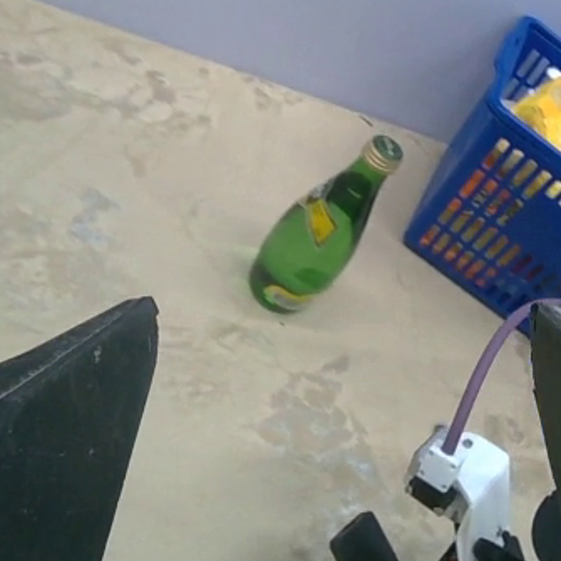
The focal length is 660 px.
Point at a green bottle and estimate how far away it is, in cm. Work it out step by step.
Position in the image: (308, 247)
Edge pixels: (301, 199), (355, 246)
Size in pixels = √((355 − 301)² + (246 − 199)²) = 72 px
True size ≈ 5.6 cm
Depth = focal length × true size ÷ size in pixels = 660 × 5.6 ÷ 72 = 51.3 cm
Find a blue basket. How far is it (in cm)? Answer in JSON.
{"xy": [509, 221], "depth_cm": 64.8}
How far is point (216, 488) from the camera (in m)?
0.442
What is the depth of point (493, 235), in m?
0.665
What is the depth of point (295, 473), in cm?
48.0
